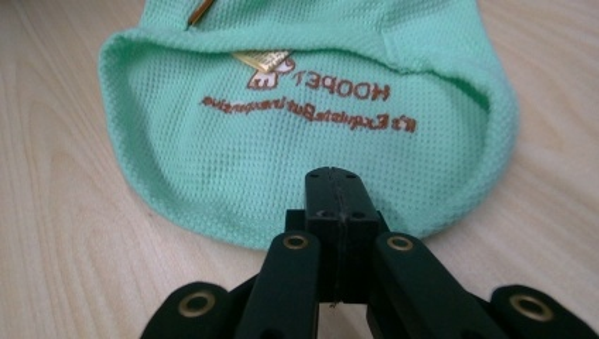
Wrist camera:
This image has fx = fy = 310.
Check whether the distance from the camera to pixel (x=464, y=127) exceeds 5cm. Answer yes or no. yes
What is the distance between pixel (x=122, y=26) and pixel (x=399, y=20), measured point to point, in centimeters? Best guess: 16.1cm.
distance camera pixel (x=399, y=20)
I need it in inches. About 5.9in.
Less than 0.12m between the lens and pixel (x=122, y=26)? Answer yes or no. no
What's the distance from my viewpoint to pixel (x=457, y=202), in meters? Maybe 0.097m.
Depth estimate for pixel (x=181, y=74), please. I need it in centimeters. It's 15.0cm away.
